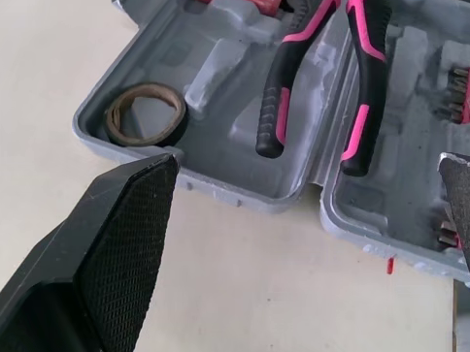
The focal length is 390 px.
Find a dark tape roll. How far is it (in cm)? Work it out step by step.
Pixel: (169, 95)
Endpoints: (106, 114), (186, 114)
Span in pixels = 186 − 106 = 80 px
Real span ≈ 4.2 cm
Depth = focal length × real span / span in pixels = 390 × 4.2 / 80 = 20.5 cm
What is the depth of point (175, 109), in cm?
21.0
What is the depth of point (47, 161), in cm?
19.6
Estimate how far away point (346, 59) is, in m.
0.240
